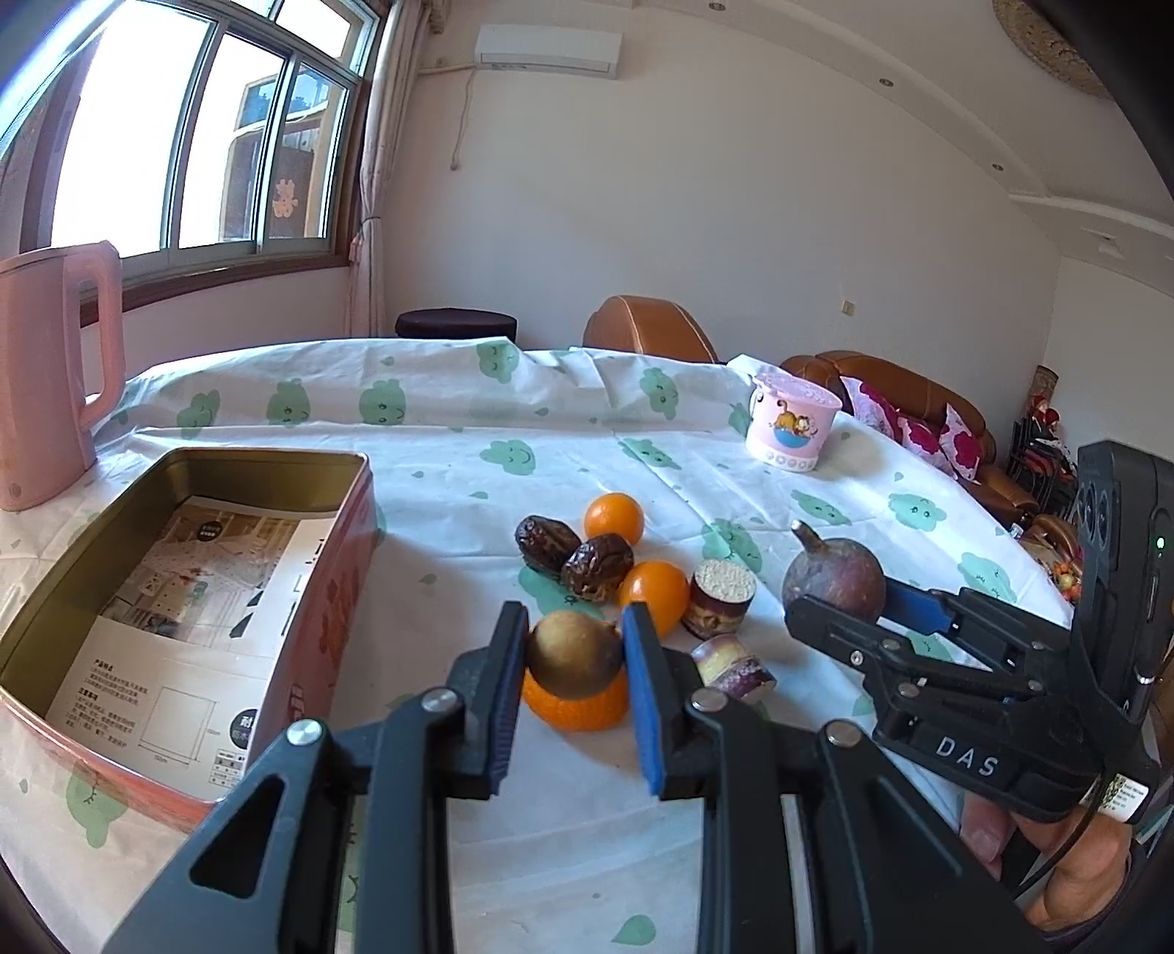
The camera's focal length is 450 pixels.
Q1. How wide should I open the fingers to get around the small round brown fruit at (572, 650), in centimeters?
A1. Somewhere near 2.4 centimeters.

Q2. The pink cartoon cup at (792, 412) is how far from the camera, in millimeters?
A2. I'd estimate 408 millimeters.

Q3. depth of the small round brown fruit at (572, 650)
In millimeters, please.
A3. 104 millimeters, roughly.

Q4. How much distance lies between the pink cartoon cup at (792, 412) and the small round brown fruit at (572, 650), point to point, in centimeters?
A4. It comes to 39.7 centimeters.

